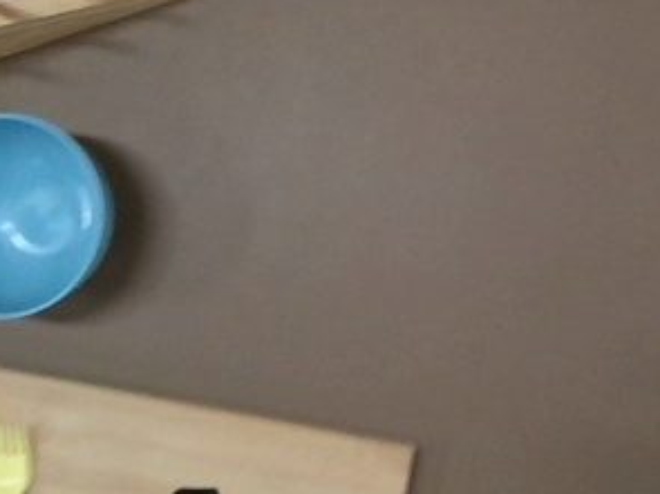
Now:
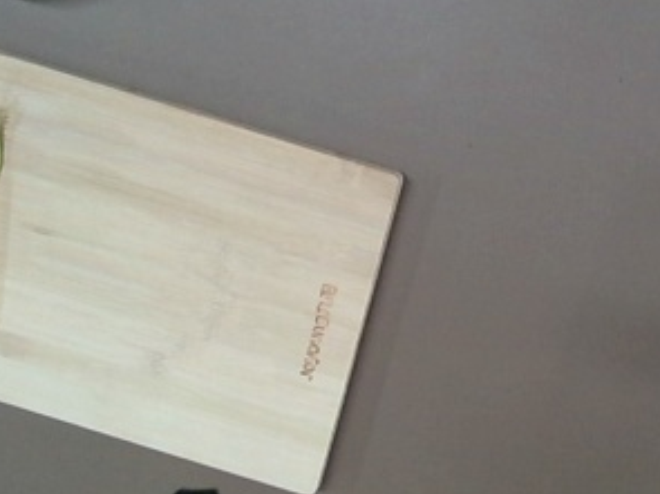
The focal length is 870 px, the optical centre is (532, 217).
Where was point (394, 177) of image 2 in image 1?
[406, 448]
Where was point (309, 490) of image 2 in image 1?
out of view
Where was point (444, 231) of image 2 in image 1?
out of view
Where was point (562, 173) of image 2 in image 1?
[560, 426]
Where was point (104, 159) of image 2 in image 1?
[130, 464]
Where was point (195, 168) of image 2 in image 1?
[217, 463]
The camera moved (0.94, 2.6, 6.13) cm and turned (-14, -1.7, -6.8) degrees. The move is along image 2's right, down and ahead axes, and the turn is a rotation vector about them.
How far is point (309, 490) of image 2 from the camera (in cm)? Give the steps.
In image 1: out of view, so can't triangulate
Depth by eye ≈ 60.7 cm
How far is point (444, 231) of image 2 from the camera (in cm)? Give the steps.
In image 1: out of view, so can't triangulate
Depth by eye ≈ 57.6 cm
